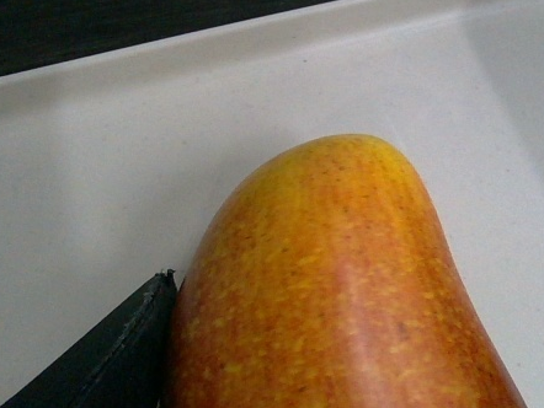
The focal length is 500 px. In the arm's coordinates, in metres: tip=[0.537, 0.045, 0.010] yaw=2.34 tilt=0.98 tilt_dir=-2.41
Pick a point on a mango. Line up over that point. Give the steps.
Mango: at (345, 315)
Going straight down, the gripper lands at: (373, 277)
Offset right in the image ≈ -0.008 m
Offset up in the image ≈ -0.011 m
Image right, in the arm's axes = (cos(yaw), sin(yaw)) = (cos(2.34), sin(2.34)) = (-0.696, 0.718)
Image up, in the arm's axes = (-sin(yaw), cos(yaw)) = (-0.718, -0.696)
Move = offset right × image right + offset up × image up = -0.008 × (-0.696, 0.718) + (-0.011) × (-0.718, -0.696) = (0.013, 0.002) m
Goal = tip + move = (0.537, 0.045) + (0.013, 0.002) = (0.550, 0.047) m
Length of the move = √(0.013² + 0.002²) = 0.013 m
Already lined up (within 0.02 m)? 0.013 < 0.02, so yes
